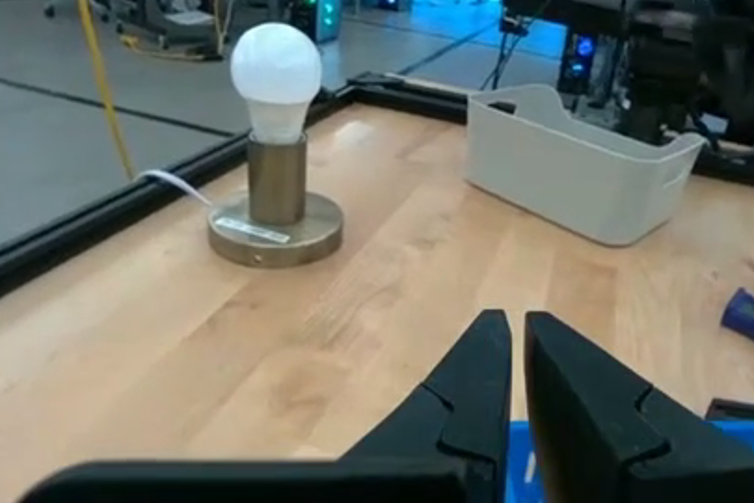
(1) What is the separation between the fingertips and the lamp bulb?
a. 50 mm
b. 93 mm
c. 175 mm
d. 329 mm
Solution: d
